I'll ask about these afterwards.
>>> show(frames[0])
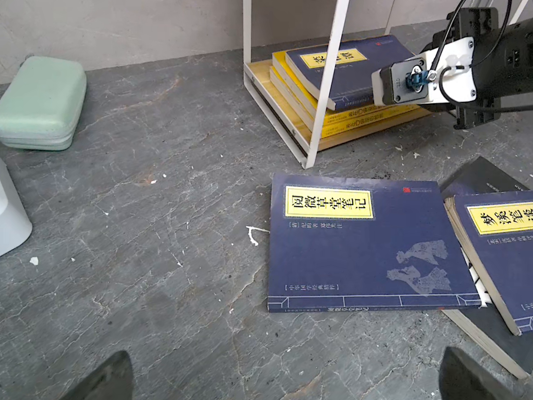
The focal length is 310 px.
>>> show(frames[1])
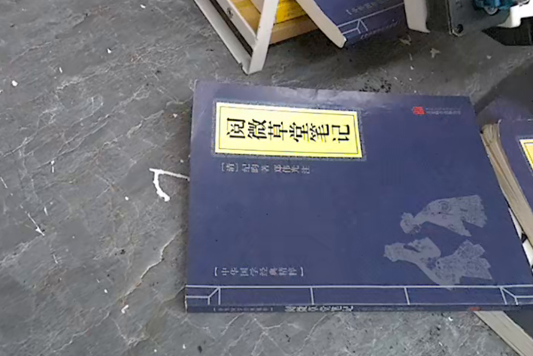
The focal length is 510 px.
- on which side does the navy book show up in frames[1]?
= right
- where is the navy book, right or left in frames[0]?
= right
